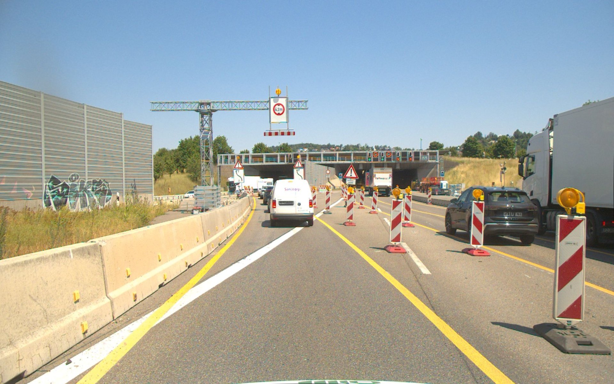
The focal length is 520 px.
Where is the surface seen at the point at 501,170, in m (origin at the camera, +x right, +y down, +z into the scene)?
(23.95, -2.26, 65.29)

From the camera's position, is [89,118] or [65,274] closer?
[65,274]

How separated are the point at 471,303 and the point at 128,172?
30600 millimetres

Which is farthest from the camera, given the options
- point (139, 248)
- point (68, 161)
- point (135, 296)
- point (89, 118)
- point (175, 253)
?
point (89, 118)

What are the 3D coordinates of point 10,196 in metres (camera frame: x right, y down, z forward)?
(-13.50, 0.32, 23.07)

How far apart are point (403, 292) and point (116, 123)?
29.1 m

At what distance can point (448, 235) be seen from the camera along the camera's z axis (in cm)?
1743

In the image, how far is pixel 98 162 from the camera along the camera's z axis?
30.6 meters

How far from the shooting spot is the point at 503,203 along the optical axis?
1407 cm

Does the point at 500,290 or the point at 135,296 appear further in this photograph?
the point at 500,290

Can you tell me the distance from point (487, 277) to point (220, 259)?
5.55m

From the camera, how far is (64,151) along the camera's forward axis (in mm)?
27243

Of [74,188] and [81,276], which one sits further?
[74,188]

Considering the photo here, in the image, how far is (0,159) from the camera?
22.4m

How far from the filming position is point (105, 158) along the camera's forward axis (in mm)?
31399

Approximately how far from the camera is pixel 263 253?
12231 mm

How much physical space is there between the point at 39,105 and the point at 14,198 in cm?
469

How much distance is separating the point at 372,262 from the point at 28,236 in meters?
8.72

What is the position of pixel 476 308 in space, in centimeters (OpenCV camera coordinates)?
(215, 148, 673)

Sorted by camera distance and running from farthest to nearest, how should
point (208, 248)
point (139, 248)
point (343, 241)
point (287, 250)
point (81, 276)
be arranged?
1. point (343, 241)
2. point (287, 250)
3. point (208, 248)
4. point (139, 248)
5. point (81, 276)

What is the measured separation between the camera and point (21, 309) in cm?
424

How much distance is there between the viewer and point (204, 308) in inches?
259

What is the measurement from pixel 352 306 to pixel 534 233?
8901 mm
